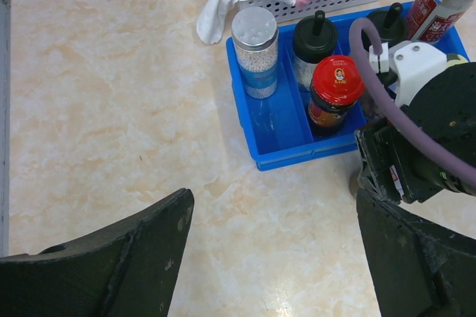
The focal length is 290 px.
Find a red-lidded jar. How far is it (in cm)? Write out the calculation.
Position in the image: (338, 88)
Opposite edges: (311, 92), (357, 99)
Size in pixels = √((357 - 311)² + (99 - 92)²) = 47 px
Actual size ≈ 5.7 cm
Depth = focal length × actual size / size in pixels = 290 × 5.7 / 47 = 35.2 cm
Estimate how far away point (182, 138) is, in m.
0.474
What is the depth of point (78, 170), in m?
0.458
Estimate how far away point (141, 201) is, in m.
0.448
